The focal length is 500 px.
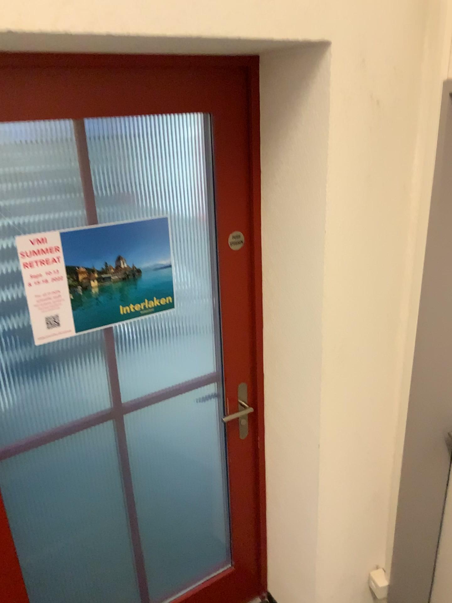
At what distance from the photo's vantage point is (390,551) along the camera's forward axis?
5.95 ft

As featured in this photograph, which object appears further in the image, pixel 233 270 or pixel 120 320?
pixel 233 270

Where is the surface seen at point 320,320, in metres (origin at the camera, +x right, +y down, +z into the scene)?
(0.27, 0.07, 1.44)

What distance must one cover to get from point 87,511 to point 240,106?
133cm

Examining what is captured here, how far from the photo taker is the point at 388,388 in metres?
1.65

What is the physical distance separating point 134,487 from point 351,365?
819mm

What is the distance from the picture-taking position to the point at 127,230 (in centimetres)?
141

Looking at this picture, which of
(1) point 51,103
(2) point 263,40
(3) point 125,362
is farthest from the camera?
(3) point 125,362

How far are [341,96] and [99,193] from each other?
1.34m

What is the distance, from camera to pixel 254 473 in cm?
193

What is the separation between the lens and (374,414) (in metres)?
1.69

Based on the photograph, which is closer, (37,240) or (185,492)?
(37,240)

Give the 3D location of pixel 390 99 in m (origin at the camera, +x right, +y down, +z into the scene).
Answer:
(0.43, -0.51, 1.31)

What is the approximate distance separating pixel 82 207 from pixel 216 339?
1.99ft

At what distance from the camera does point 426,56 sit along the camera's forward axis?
4.32 ft

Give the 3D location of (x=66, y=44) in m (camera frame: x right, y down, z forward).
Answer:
(-0.32, -0.51, 1.02)

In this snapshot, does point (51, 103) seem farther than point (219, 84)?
No

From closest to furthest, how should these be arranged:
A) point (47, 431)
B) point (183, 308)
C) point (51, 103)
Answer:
point (51, 103)
point (47, 431)
point (183, 308)

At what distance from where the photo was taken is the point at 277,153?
1.42m

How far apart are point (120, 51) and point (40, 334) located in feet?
2.43

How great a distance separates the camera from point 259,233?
1.62m

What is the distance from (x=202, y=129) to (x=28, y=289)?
0.65 meters

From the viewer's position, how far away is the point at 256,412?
6.04 ft
